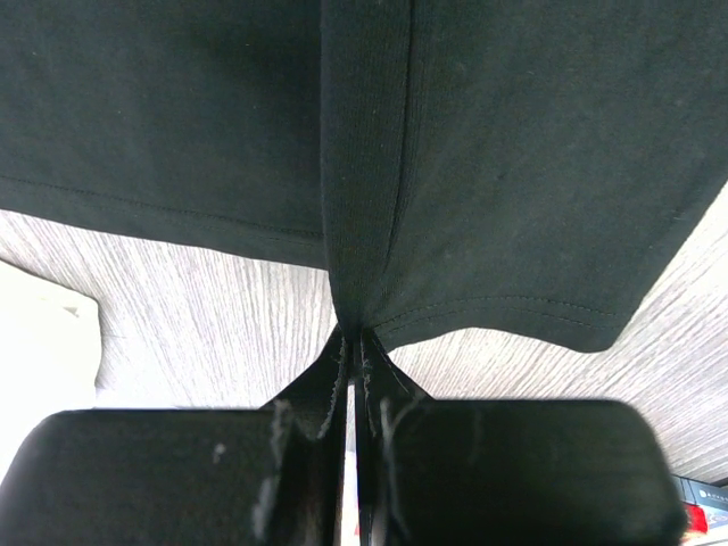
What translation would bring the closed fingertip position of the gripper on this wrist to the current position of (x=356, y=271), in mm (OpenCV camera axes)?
(0, -20, 18)

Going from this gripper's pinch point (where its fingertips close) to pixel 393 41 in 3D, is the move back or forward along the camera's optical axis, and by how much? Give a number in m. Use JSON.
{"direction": "back", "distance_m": 0.031}

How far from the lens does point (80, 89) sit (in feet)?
0.519

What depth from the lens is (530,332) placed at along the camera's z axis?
0.686 feet

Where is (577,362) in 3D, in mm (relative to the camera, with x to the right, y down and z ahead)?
(107, 44, 224)

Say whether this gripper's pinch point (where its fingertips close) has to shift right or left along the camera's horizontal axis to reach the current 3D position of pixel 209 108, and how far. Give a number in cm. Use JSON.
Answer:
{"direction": "left", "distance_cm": 5.0}

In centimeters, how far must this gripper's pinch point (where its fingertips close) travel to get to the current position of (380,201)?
4.5

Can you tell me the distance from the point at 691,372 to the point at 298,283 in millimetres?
194

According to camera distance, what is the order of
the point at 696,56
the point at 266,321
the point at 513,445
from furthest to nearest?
1. the point at 266,321
2. the point at 696,56
3. the point at 513,445

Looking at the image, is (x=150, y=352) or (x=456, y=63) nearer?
(x=456, y=63)

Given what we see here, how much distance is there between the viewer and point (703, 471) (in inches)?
11.22

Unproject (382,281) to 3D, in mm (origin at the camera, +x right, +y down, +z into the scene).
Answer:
(7, 2, 178)

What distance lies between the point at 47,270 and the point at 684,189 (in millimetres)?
312

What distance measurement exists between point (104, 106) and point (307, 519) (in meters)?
0.170

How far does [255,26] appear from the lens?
0.423ft

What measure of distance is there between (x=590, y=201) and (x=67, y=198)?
220 millimetres

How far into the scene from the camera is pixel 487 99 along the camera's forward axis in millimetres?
131

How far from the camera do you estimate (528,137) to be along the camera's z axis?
0.455 feet

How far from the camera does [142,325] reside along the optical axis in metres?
0.289

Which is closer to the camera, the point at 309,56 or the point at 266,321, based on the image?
the point at 309,56

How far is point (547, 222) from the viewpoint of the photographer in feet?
0.532

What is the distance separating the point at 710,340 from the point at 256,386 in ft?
0.886

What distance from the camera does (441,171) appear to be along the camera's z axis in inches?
5.89

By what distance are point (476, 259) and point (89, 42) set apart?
0.512 feet

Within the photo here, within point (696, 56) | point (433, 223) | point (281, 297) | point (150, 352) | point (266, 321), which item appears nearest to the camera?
point (696, 56)

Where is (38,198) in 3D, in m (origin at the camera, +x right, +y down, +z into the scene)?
(-0.154, -0.036, 0.208)

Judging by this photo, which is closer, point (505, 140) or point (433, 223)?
point (505, 140)
